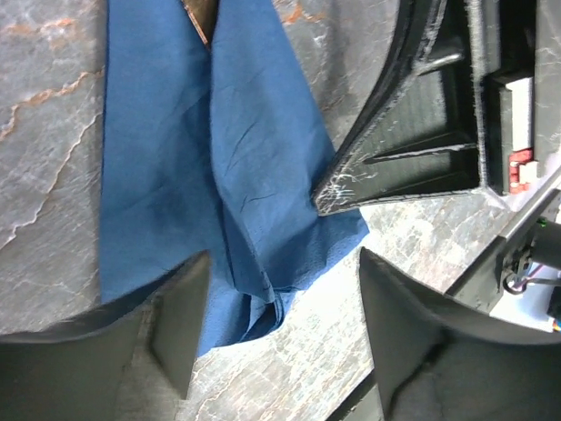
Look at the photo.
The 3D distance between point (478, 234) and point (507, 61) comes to 0.30 meters.
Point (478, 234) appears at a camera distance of 0.40 meters.
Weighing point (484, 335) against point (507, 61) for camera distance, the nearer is point (484, 335).
